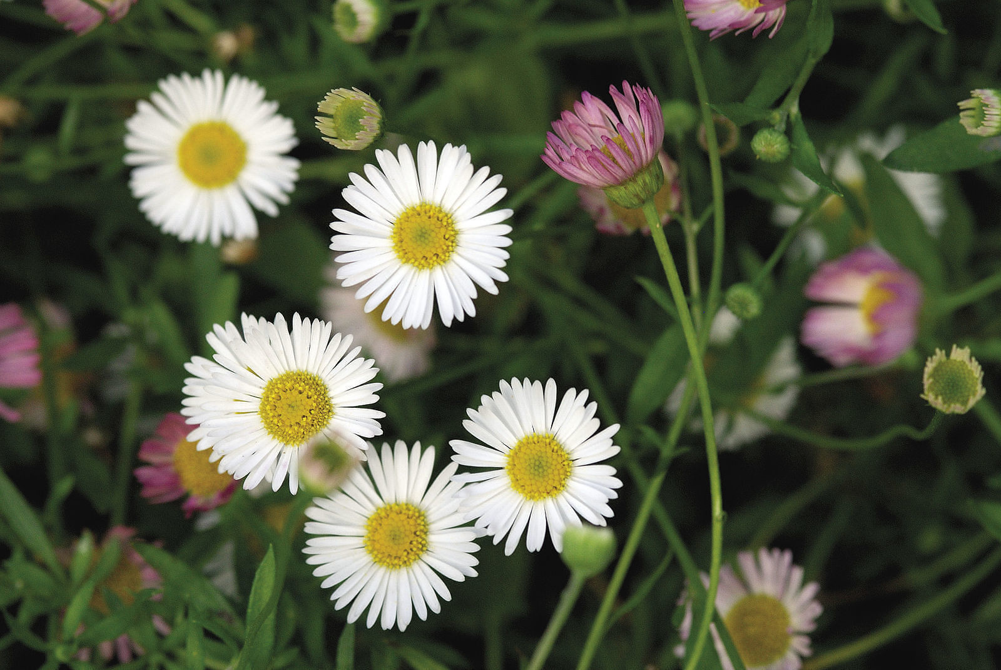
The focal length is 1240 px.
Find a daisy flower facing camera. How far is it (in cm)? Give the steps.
Pixel: (278, 396)
Edge pixels: (181, 413), (381, 385)
Apparent size = sqrt((381 - 181)**2 + (413 - 385)**2) = 202 px
True size ~ 1.9 cm
Distance = focal length * true size / apparent size = 1240 * 1.9 / 202 = 11.7 cm
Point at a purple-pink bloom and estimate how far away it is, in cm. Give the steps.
Pixel: (862, 308)
Edge pixels: (817, 351), (905, 268)
Apparent size = sqrt((905 - 817)**2 + (351 - 268)**2) = 121 px
True size ~ 1.5 cm
Distance = focal length * true size / apparent size = 1240 * 1.5 / 121 = 15.4 cm
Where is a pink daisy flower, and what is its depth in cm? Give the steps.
Pixel: (610, 144)
Edge pixels: (545, 141), (660, 147)
Apparent size = sqrt((660 - 545)**2 + (147 - 141)**2) = 115 px
True size ~ 1.0 cm
Distance = focal length * true size / apparent size = 1240 * 1.0 / 115 = 10.8 cm
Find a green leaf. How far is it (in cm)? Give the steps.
Pixel: (901, 224)
Edge pixels: (862, 156), (939, 288)
Apparent size = sqrt((939 - 862)**2 + (288 - 156)**2) = 153 px
True size ~ 1.8 cm
Distance = focal length * true size / apparent size = 1240 * 1.8 / 153 = 14.6 cm
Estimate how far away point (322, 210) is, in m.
0.173
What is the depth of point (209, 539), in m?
0.136
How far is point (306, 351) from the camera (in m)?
0.119
